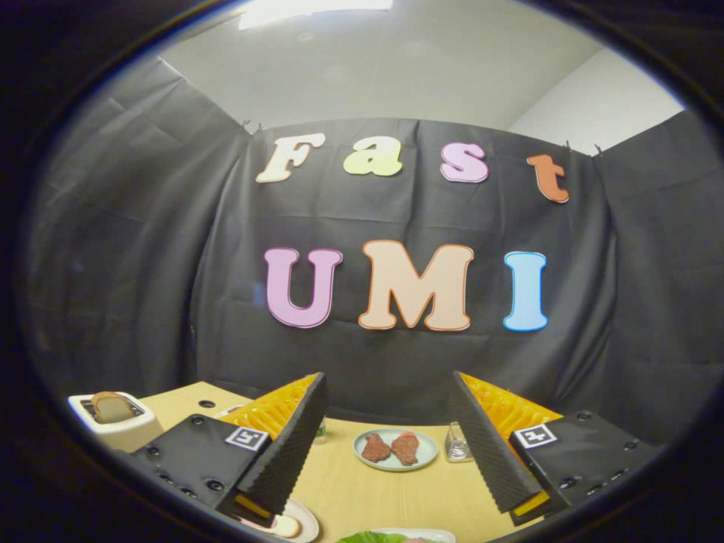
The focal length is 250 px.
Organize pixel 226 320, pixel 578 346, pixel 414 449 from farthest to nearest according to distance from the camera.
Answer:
pixel 226 320 > pixel 578 346 > pixel 414 449

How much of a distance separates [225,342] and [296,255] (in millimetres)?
509

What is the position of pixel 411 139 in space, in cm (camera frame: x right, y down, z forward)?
(19.6, -68.0, 94.1)

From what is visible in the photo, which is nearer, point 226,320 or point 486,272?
point 486,272

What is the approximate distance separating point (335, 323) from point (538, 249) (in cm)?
80.2

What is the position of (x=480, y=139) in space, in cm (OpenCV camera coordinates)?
(51.7, -71.9, 89.8)

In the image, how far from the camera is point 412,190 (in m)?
0.87

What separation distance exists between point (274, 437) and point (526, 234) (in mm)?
980

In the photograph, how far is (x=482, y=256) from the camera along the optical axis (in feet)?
2.56

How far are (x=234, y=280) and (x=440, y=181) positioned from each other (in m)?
0.93

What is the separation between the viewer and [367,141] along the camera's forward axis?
97.4 cm

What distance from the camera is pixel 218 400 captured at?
60.3cm

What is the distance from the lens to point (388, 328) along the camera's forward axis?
780mm

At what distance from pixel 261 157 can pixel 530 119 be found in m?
2.56

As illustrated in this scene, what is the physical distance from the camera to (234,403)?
2.011 ft

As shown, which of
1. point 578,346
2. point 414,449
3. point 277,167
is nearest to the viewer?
point 414,449

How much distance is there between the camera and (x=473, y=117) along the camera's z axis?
2.15 m

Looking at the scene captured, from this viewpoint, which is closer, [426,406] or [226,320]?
[426,406]

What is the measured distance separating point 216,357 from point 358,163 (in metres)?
1.09

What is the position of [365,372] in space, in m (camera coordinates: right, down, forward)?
(0.003, 0.386, 0.763)

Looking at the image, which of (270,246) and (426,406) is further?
(270,246)

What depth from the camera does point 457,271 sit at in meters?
0.78

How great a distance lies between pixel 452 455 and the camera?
0.38m
